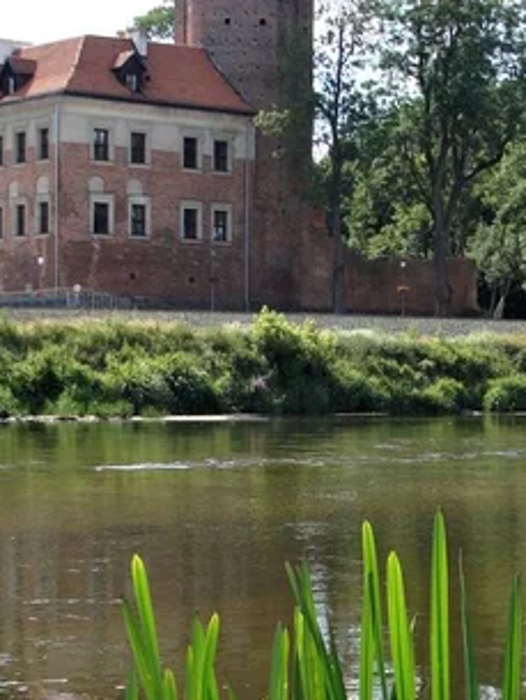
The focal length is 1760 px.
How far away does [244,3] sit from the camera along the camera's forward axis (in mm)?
66500

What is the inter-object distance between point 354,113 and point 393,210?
14716 millimetres

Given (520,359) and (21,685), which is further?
(520,359)

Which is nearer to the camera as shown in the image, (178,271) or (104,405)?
(104,405)

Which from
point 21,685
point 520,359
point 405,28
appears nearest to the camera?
point 21,685

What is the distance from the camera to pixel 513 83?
2412 inches

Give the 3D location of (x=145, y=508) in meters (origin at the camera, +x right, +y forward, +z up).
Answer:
(-1.15, 17.40, -1.56)

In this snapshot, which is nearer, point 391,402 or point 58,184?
point 391,402

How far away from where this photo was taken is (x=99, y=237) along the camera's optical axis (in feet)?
210

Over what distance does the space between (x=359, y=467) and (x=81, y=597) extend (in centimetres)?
1329

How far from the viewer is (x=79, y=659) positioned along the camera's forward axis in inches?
349

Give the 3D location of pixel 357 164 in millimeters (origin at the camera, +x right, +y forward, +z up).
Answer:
(3363, 63252, 6616)

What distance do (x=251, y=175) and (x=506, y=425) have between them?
3058cm

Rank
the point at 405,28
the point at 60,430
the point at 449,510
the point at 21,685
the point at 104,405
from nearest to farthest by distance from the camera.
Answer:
the point at 21,685 → the point at 449,510 → the point at 60,430 → the point at 104,405 → the point at 405,28

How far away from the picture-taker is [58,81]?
64.6 meters

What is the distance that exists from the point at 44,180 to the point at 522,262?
19002mm

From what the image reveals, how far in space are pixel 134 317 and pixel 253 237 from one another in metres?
20.9

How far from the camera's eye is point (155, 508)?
17494mm

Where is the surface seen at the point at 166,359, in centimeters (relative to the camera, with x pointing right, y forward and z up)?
(-237, 4362, -23)

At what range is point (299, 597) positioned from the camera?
1.99 meters

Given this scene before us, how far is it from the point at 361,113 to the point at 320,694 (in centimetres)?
6144

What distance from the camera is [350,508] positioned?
17.8m

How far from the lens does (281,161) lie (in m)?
67.4
